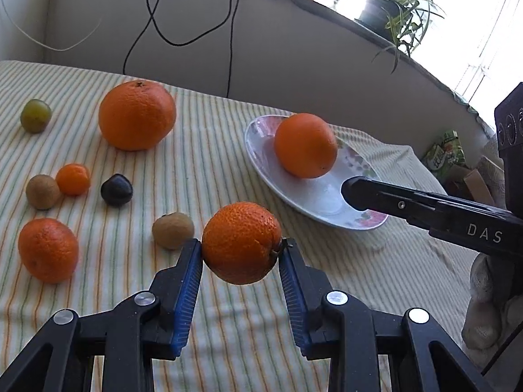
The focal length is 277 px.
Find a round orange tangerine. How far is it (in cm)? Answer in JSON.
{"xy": [242, 243], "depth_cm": 10.5}
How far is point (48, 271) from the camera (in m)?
0.119
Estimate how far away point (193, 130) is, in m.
0.300
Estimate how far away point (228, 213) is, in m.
0.114
